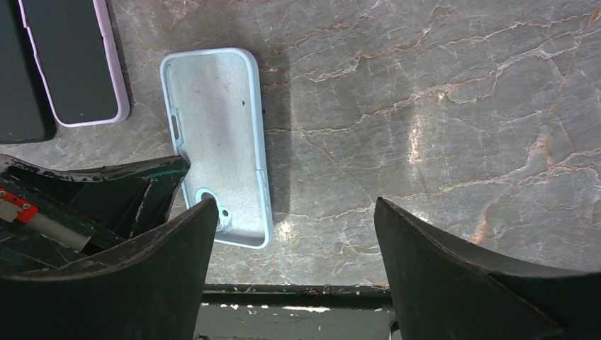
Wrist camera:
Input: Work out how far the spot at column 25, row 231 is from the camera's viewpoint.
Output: Approximately 13.4 cm.
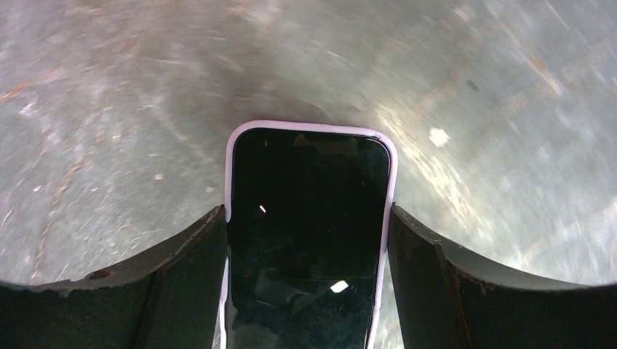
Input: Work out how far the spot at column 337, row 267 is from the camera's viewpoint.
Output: Approximately 14.5 cm.
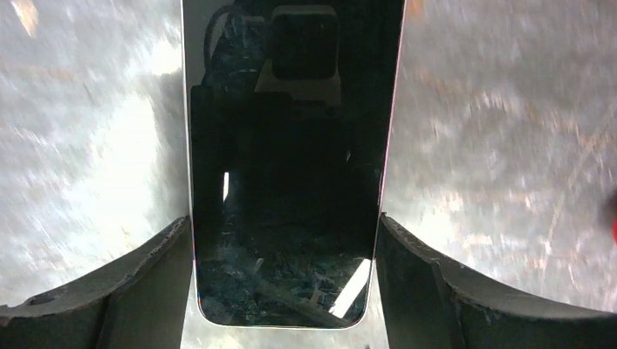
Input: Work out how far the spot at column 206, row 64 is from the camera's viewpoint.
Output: Approximately 11.9 cm.
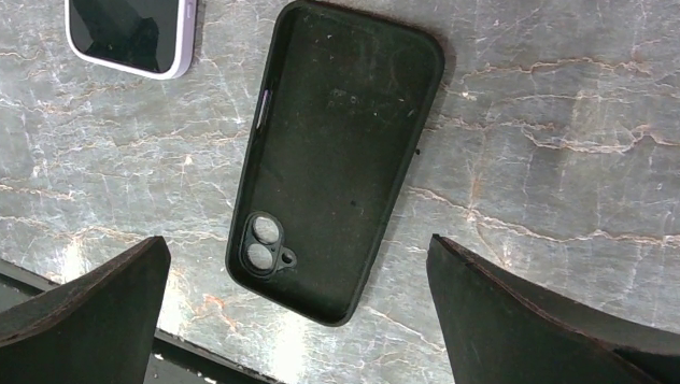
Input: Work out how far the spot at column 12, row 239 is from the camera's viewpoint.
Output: Approximately 32.5 cm.
